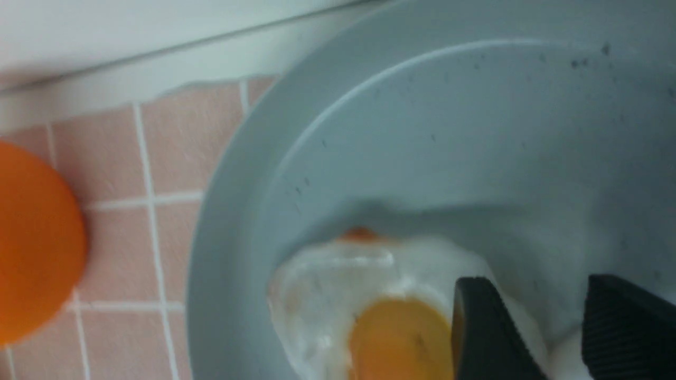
How far would I have to move to get from the spot at column 65, row 227 to the spot at column 227, row 103 in a straight line (cm)? Number only.
7.7
How far would I have to move to get from the spot at column 403, row 330 to the spot at column 645, row 282 in a straight line (cm)? Number only.
6.6
How far would I have to move to get from the spot at column 450, row 224 to the spot at column 532, row 149 in a straight line (cm)? Number only.
3.2
camera to the spot at column 450, row 224 distance pls
Use cm. Number only.
14.6
For this image, determine the depth of the spot at column 227, row 103. Use cm. Number only.
17.5
Which one is more distant from the lens: the spot at column 65, row 227 or the spot at column 532, row 149?
spot at column 65, row 227
How far is the spot at column 403, row 330 from me, looking through this camera (cm)? Number only.
14.0
